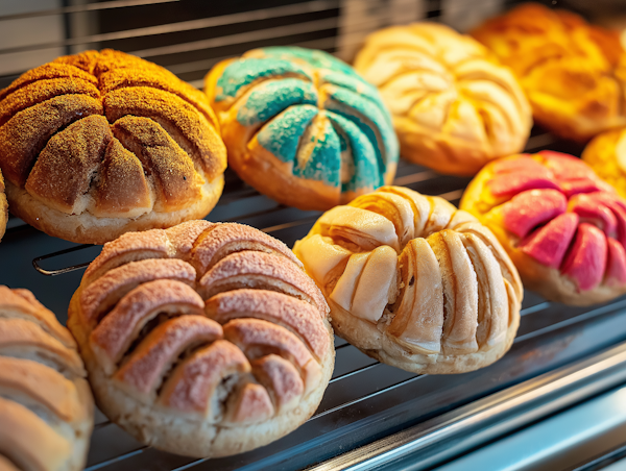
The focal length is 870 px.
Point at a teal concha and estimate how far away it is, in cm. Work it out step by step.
Pixel: (304, 126)
Endpoints: (210, 72), (391, 178)
Apparent size = √((391 − 210)² + (178 − 72)²) = 210 px
Real size ≈ 11.2 cm
Depth = focal length × real size / apparent size = 870 × 11.2 / 210 = 46.4 cm
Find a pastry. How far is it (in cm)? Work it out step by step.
Pixel: (203, 338)
Endpoints: (74, 296), (329, 377)
Apparent size = √((329 − 74)² + (377 − 296)²) = 268 px
Real size ≈ 10.9 cm
Depth = focal length × real size / apparent size = 870 × 10.9 / 268 = 35.4 cm
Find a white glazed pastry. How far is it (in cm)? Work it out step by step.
Pixel: (414, 282)
Endpoints: (314, 226), (514, 335)
Apparent size = √((514 − 314)² + (335 − 226)²) = 228 px
Real size ≈ 10.7 cm
Depth = focal length × real size / apparent size = 870 × 10.7 / 228 = 40.8 cm
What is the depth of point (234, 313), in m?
0.356
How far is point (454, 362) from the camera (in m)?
0.410
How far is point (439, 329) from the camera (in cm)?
39.7
